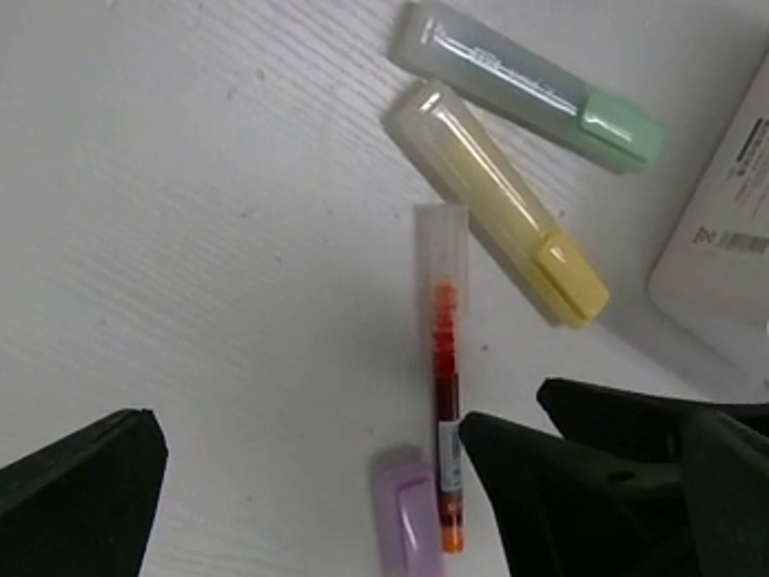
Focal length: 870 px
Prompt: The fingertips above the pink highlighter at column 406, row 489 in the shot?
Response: yes

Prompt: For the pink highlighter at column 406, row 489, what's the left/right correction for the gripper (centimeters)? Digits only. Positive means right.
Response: -1.2

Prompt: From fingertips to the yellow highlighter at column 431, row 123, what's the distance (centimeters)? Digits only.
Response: 18.2

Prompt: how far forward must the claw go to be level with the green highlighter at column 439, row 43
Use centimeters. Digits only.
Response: 18.5

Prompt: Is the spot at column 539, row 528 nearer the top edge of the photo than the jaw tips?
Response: no

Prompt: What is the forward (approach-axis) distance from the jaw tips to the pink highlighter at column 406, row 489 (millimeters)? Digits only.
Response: 80

